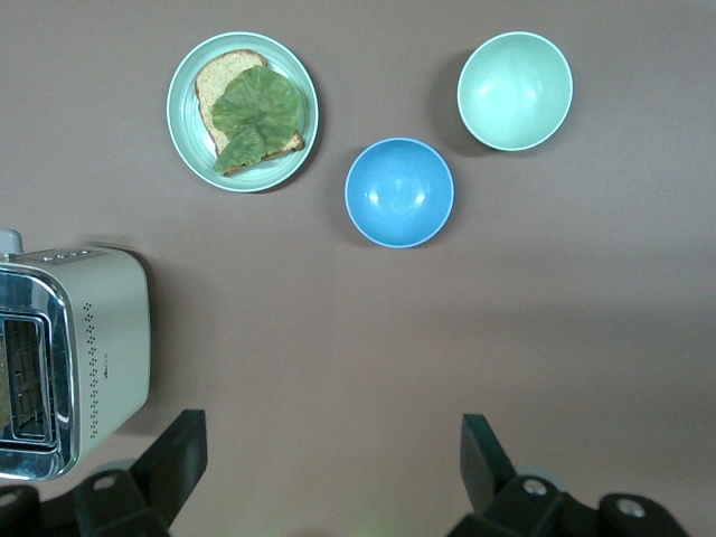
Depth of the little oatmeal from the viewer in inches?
Not visible
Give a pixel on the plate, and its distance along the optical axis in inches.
(185,124), 22.6in
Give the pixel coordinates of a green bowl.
(514,91)
